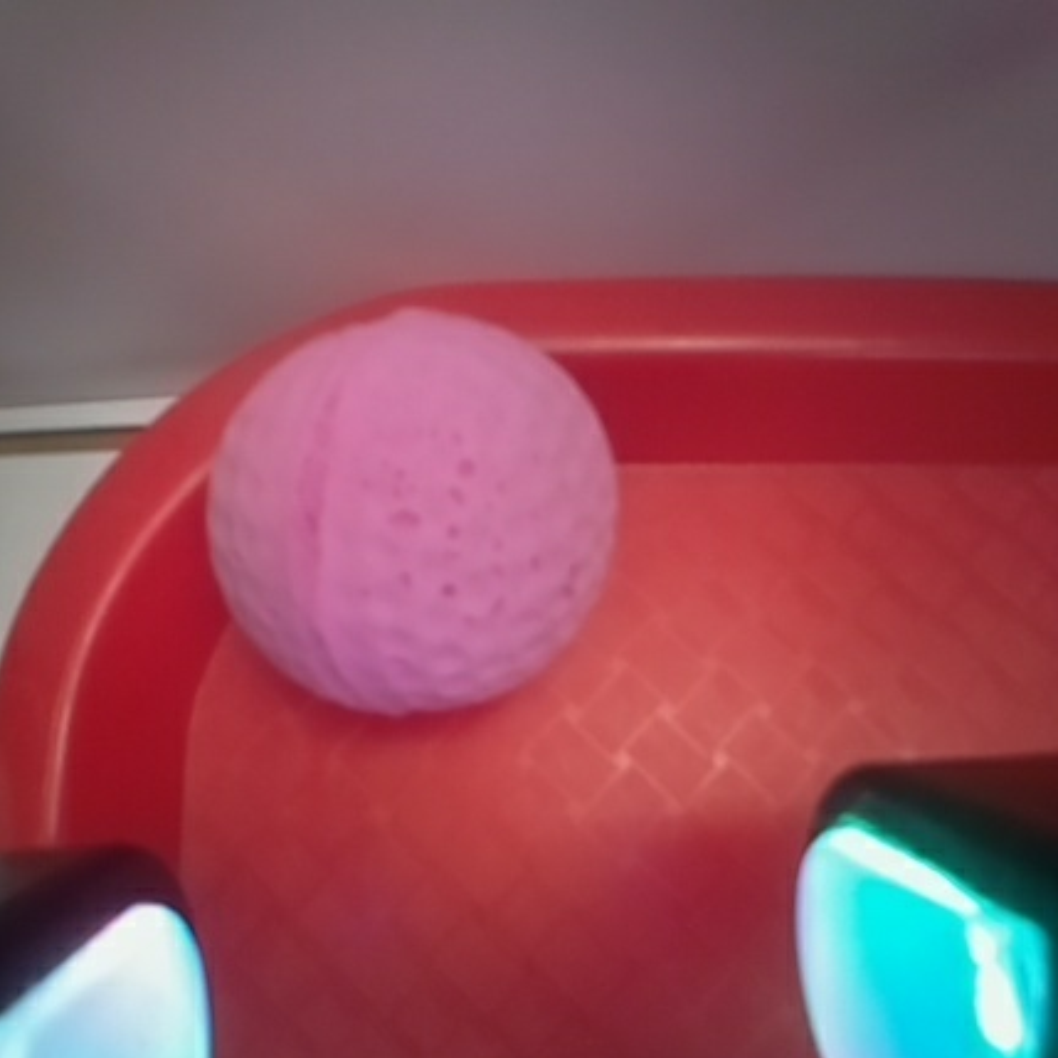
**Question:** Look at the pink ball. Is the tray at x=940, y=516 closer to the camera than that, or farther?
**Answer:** Farther.

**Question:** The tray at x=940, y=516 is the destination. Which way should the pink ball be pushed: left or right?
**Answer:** Right.

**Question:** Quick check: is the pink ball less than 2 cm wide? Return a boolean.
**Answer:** False

